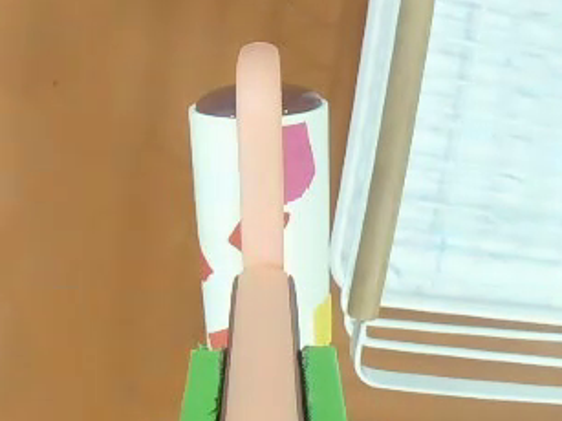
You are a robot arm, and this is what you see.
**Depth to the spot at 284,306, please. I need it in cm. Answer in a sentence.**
The spot at 284,306 is at a depth of 14.7 centimeters.

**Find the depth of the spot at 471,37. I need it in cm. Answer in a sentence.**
Seen from the camera, the spot at 471,37 lies at a depth of 39.7 centimeters.

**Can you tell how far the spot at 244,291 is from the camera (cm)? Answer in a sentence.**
The spot at 244,291 lies at roughly 15.0 centimeters from the camera.

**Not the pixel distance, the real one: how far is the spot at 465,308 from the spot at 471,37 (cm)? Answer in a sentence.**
The distance of the spot at 465,308 from the spot at 471,37 is about 17.8 centimeters.

